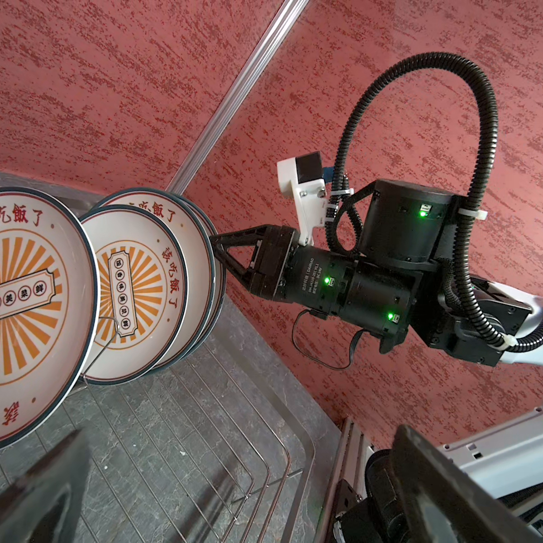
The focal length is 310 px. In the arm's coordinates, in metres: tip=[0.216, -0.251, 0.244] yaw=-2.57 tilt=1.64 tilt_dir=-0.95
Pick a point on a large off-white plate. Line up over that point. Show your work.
Large off-white plate: pixel (140, 261)
Where the gripper would land: below the picture
Offset right in the picture ≈ -0.063 m
Offset up in the picture ≈ 0.246 m
Picture right, in the arm's axes = (cos(yaw), sin(yaw)) = (cos(-2.57), sin(-2.57)) = (-0.841, -0.541)
Picture up, in the arm's axes = (-sin(yaw), cos(yaw)) = (0.541, -0.841)
Move = offset right * picture right + offset up * picture up = -0.063 * (-0.841, -0.541) + 0.246 * (0.541, -0.841) = (0.186, -0.173) m
Target = tip + move = (0.216, -0.251) + (0.186, -0.173) = (0.402, -0.424) m
Distance to move = sqrt(0.186^2 + (-0.173)^2) = 0.254 m
Lined up before the move (within 0.02 m)? 0.254 >= 0.02, so no
